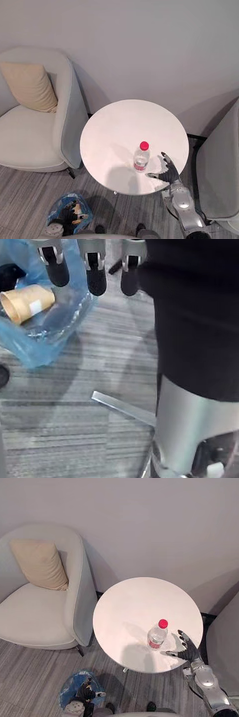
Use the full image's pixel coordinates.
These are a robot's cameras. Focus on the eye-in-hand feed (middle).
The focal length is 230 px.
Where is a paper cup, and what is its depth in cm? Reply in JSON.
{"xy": [27, 303], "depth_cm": 53.2}
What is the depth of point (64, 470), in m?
0.566
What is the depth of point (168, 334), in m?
0.067
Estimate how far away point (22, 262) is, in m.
0.515
